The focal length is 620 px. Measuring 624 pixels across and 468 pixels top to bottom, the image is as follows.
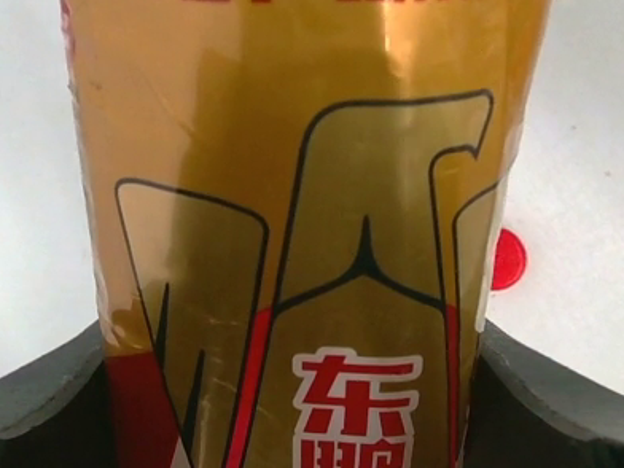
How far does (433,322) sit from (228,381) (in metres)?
0.029

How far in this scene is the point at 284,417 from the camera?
86 mm

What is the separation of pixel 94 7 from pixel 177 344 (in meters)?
0.044

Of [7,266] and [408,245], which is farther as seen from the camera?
[7,266]

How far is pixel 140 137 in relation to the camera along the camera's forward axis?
2.92 inches

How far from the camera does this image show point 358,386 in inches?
3.31

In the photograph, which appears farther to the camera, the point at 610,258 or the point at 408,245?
the point at 610,258

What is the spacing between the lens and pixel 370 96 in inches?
2.73

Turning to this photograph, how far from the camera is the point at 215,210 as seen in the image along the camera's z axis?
75mm

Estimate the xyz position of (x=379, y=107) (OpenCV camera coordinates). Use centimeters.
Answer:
(0.8, -1.4, 7.0)

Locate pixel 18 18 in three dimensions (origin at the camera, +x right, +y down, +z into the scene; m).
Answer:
(-0.195, -0.143, 0.409)

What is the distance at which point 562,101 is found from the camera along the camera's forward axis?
0.310 meters

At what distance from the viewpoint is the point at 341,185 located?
0.073 m

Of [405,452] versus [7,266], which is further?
[7,266]

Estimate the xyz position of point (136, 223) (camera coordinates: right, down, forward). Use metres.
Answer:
(-0.022, -0.001, 0.079)

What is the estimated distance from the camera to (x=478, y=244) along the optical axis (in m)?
0.084

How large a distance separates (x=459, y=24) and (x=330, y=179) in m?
0.022

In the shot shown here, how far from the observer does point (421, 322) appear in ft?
0.271

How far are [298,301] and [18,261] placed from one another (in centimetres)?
37.3

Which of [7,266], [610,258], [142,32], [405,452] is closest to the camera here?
[142,32]

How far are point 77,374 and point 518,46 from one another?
0.255 feet

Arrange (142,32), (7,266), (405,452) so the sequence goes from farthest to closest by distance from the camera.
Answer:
(7,266), (405,452), (142,32)

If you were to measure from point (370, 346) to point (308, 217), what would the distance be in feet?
0.066
